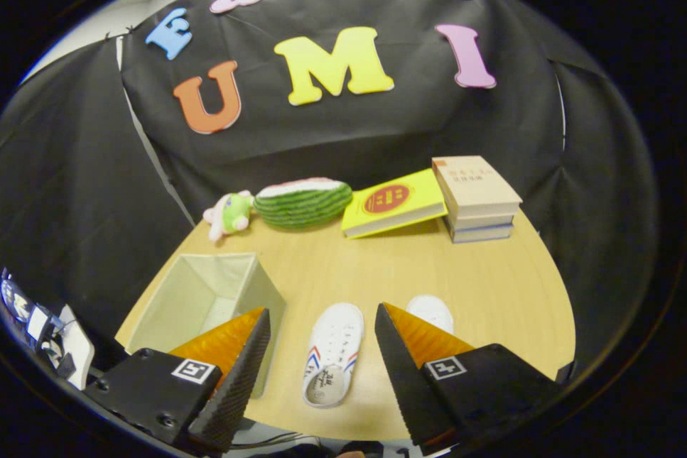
Along the camera's depth axis, the plush toy relative to the storage box at column 207, row 297 is farther.
To place the plush toy at the yellow book, the robot would have to move it horizontally to the right in the image.
Left/right direction to push the yellow book to the storage box at column 207, row 297: left.
Looking at the image, the watermelon cushion at column 303, row 202 is positioned relative to the storage box at column 207, row 297 in this vertical direction: up.
Toward the storage box at column 207, row 297, the yellow book must move in the image in this vertical direction: down.
The plush toy is the target; the vertical direction the storage box at column 207, row 297 needs to travel in the image is up.
